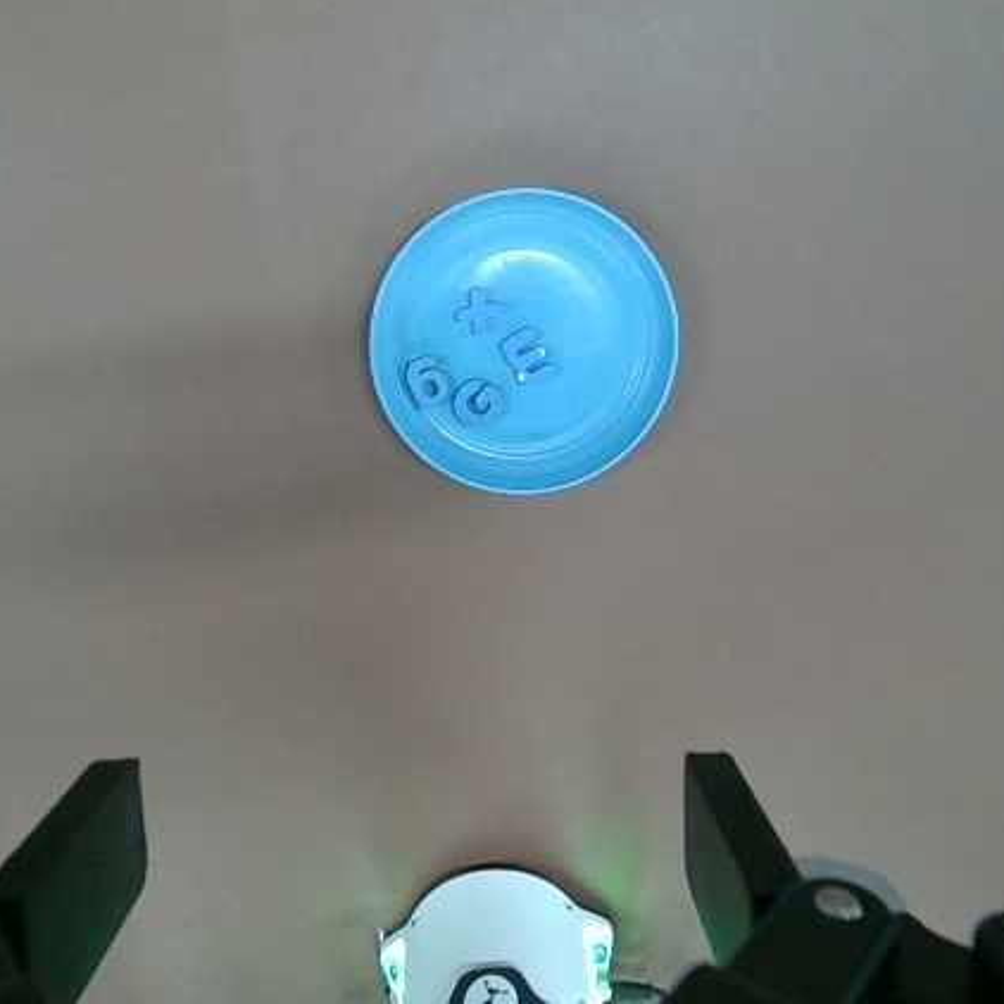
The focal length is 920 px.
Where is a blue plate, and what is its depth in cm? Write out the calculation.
Location: (524, 336)
Edge pixels: (389, 273), (659, 409)
Span in pixels = √((659 − 389)² + (409 − 273)²) = 302 px
Real span ≈ 19.5 cm
Distance = focal length × real span ÷ span in pixels = 920 × 19.5 ÷ 302 = 59.4 cm
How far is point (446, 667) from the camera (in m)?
0.679
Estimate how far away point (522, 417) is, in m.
0.616
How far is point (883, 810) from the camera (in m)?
0.719
